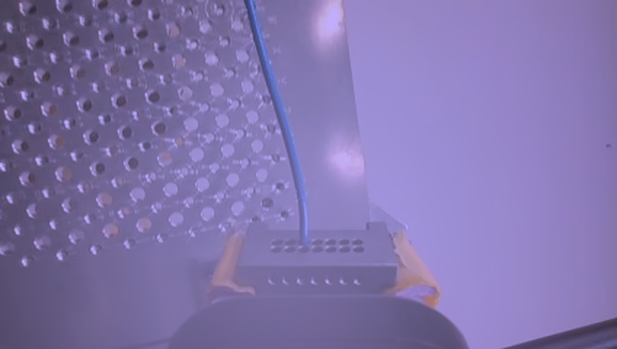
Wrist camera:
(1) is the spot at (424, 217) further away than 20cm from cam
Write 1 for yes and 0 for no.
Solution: 1
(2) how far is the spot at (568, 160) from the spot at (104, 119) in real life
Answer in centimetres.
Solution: Just about 36.3cm.
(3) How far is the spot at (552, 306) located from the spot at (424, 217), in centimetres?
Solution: I get 15.9cm.
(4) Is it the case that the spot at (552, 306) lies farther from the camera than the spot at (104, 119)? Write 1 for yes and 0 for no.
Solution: 1
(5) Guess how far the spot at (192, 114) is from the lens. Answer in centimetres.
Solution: The depth is 28.2cm.
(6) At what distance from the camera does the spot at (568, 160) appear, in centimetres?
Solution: Approximately 37.5cm.
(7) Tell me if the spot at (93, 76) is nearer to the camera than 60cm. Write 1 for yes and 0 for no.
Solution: 1
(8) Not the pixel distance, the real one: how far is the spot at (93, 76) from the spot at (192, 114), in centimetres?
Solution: I get 6.2cm.
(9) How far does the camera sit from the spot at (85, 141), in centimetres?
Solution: I'd estimate 27.0cm.
